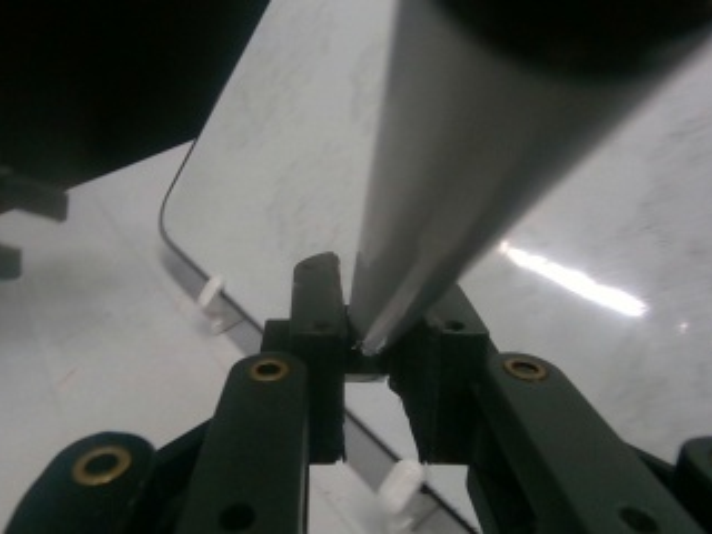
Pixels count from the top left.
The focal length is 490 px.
[request] Next: the surface at <1, 61> or the surface at <704, 136>, which is closer to the camera?
[reply] surface at <704, 136>
[request] Next: the surface at <150, 101> or the surface at <116, 230>, which is closer to the camera?
[reply] surface at <116, 230>
[request] Next: the surface at <341, 234> or the surface at <559, 297>, which is closer to the camera?
[reply] surface at <559, 297>
[request] From where this photo was taken, how far away is the surface at <323, 101>? Answer in meters.
[reply] 0.293
[request] Compute the norm of the vector from the surface at <341, 234> to the surface at <150, 101>. Answer in meters.
[reply] 0.424
[request] Between the surface at <1, 61> and the surface at <704, 136>, how far is it? Answer in meters.
[reply] 0.611
